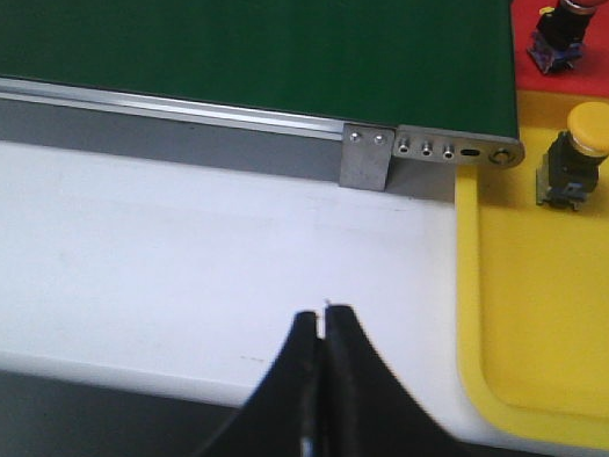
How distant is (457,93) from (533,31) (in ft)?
0.606

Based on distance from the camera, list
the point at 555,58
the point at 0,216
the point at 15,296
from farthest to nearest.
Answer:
the point at 555,58 > the point at 0,216 > the point at 15,296

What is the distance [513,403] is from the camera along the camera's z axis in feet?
1.092

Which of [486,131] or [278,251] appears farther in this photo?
[278,251]

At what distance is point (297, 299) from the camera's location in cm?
36.8

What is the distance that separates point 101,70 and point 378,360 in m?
0.340

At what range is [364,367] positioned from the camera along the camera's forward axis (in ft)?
0.293

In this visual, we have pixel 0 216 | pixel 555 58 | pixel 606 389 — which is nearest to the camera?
pixel 606 389

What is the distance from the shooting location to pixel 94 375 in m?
0.344

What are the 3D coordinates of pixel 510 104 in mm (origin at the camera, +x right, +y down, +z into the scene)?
(132, -79, 361)

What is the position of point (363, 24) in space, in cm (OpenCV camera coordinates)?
(4.2, -14.4, 39.8)

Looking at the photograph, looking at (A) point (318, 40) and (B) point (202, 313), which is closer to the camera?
(B) point (202, 313)

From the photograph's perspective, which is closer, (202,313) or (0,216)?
(202,313)

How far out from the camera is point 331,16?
403 millimetres

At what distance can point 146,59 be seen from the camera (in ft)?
1.245

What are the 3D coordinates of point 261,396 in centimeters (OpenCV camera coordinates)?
(-0.6, 2.4, 8.3)

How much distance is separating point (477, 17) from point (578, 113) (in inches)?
4.20

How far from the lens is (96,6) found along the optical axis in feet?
1.330

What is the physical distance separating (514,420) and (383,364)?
0.244 meters

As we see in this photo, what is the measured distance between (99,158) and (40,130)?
5.6 centimetres

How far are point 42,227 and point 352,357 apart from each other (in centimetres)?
35.6

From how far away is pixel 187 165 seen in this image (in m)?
0.423

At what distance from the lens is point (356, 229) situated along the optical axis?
1.297 ft
